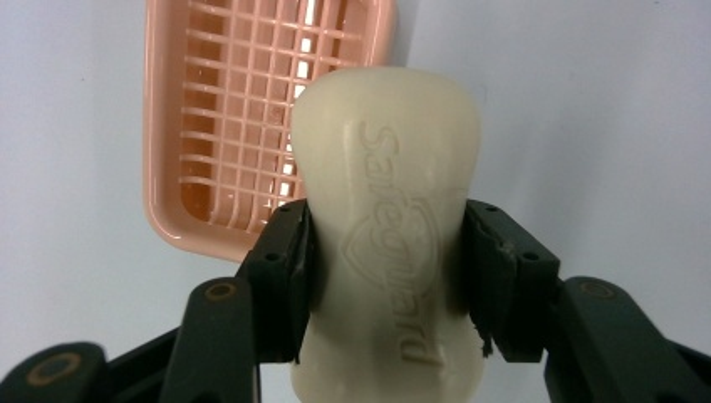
### Depth of the spot at (438, 125) from the viewer? No need to be exact.
Roughly 81 mm.

### Depth of the spot at (431, 205) from the viewer? No need to be exact.
Roughly 82 mm.

### Depth of the spot at (705, 168) from the viewer? No need to be exact.
Roughly 150 mm.

### Depth of the spot at (577, 120) from the viewer? No need to be exact.
Roughly 150 mm.

### Depth of the spot at (416, 333) from the viewer? No need to be exact.
Roughly 83 mm.

### Depth of the spot at (485, 96) from the viewer? No need to be exact.
Roughly 152 mm.

